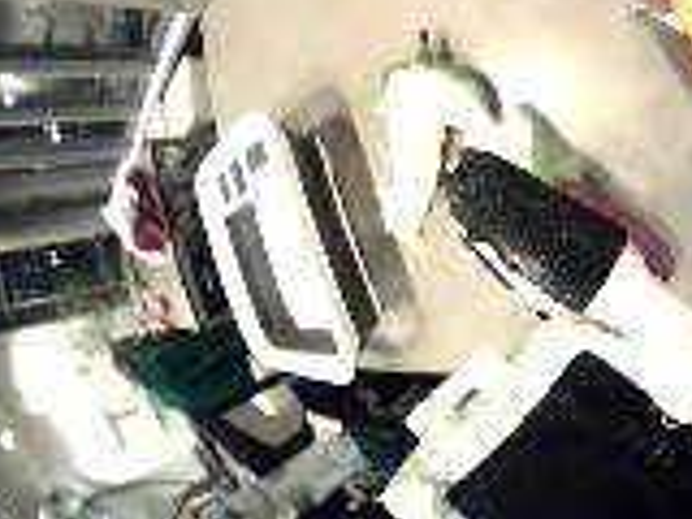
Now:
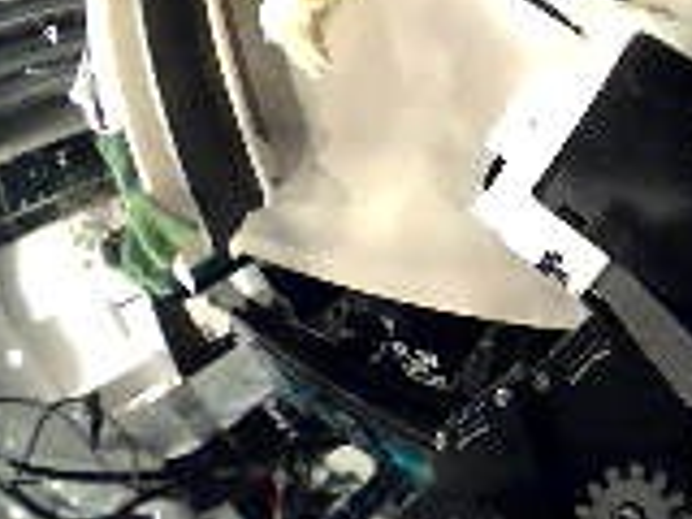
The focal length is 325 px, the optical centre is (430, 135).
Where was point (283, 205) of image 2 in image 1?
[390, 328]
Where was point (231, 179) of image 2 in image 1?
[365, 311]
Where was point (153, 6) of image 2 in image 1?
[316, 213]
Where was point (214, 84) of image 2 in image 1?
[349, 255]
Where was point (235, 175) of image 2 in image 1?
[366, 309]
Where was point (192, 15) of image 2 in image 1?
[332, 213]
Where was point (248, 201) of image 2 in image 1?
[373, 323]
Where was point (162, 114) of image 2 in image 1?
[334, 278]
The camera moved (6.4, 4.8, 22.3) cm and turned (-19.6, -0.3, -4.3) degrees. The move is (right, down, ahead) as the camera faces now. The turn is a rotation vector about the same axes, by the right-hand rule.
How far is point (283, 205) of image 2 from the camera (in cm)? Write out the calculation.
Same point in image 1: (390, 328)
Lens distortion: too large to triangulate
Depth ~ 31.5 cm
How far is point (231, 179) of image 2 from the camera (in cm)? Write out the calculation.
Same point in image 1: (365, 311)
Lens distortion: too large to triangulate
Depth ~ 23.8 cm
